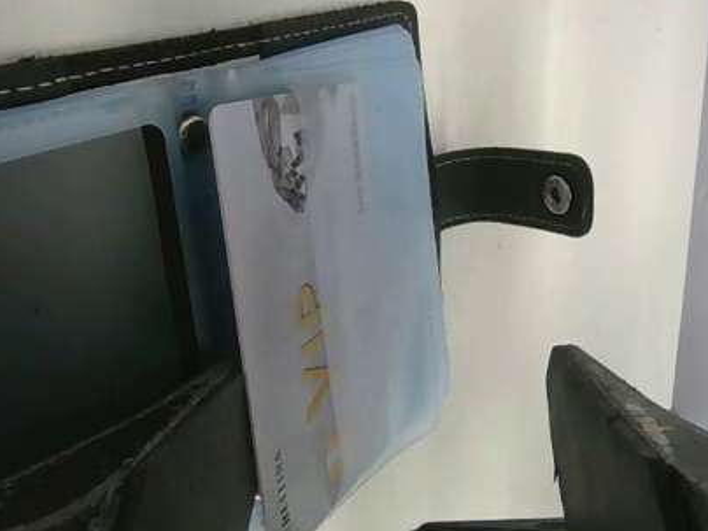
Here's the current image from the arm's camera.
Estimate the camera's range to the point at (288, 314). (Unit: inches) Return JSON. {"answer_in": 5.5}
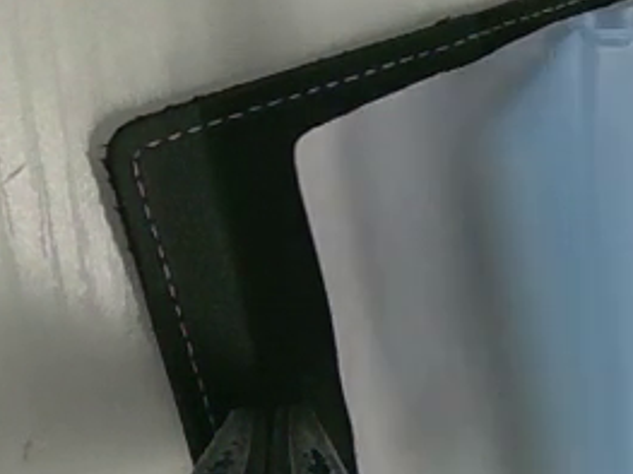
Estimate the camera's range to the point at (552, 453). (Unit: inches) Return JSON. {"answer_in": 7.2}
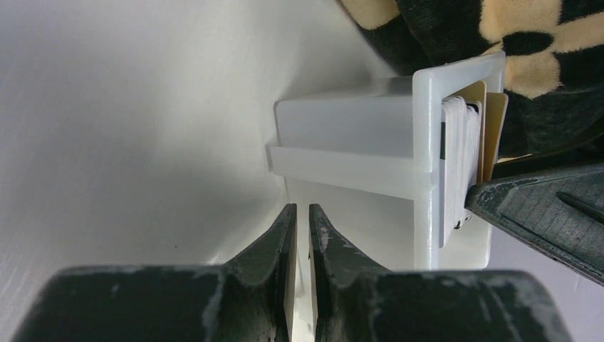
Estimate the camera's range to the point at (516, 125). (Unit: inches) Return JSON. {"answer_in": 11.2}
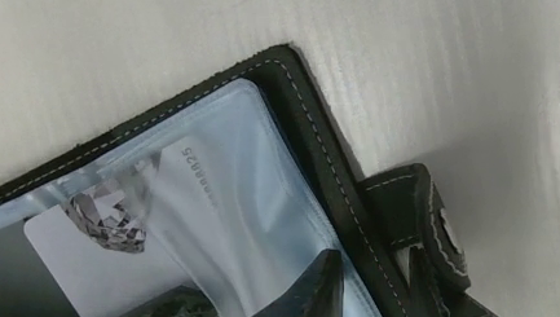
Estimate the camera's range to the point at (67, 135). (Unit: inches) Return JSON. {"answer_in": 6.9}
